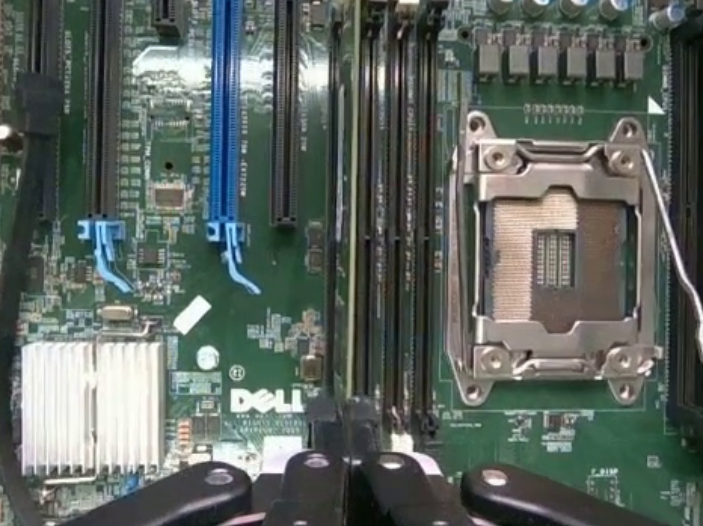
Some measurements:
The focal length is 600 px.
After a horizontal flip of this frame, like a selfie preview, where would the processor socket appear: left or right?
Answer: Left
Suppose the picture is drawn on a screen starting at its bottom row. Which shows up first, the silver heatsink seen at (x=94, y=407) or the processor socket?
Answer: The silver heatsink
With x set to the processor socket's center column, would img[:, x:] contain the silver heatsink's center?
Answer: No
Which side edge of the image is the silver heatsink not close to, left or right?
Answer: Right
